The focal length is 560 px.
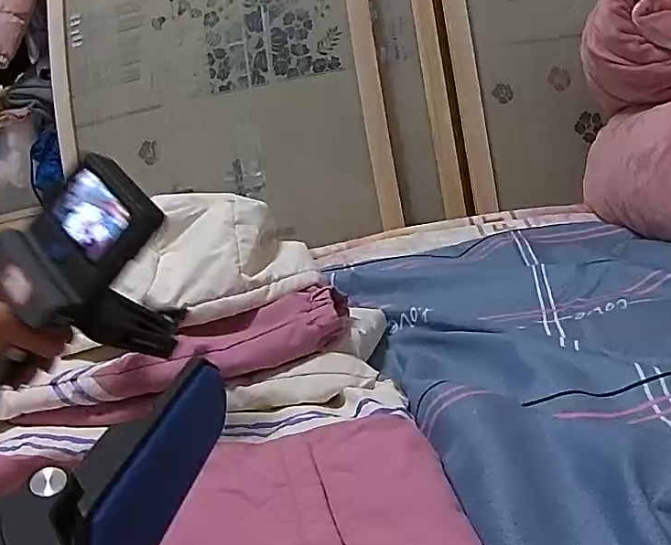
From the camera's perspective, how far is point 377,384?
1.599 feet

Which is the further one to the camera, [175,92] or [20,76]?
[20,76]

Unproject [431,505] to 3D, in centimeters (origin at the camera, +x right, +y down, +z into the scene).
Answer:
(4.7, 13.0, 29.2)

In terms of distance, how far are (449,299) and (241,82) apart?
795 mm

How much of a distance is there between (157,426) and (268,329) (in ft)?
1.396

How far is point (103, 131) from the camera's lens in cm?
128.4

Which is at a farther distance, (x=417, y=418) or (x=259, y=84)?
(x=259, y=84)

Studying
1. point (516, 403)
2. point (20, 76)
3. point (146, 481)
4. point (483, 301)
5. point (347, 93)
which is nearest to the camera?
point (146, 481)

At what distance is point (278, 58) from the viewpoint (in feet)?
4.015

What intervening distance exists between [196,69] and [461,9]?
0.636 metres

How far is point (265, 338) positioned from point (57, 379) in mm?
222

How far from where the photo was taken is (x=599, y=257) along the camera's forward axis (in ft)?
2.409

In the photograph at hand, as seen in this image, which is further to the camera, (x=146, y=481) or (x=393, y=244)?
(x=393, y=244)

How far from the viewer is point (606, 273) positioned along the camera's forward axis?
660 mm

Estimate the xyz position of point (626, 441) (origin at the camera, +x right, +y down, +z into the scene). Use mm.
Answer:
(174, 111, 308)

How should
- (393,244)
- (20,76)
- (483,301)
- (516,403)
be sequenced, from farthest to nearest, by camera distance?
(20,76)
(393,244)
(483,301)
(516,403)

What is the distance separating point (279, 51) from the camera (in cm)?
122.0

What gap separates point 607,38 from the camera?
2.519ft

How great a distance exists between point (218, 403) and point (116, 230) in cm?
29.2

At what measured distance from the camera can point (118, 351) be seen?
55.3 cm

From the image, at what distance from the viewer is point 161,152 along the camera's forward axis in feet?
4.227

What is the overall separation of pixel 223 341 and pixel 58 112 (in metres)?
1.053

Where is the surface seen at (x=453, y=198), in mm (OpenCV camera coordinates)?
(276, -173, 1299)
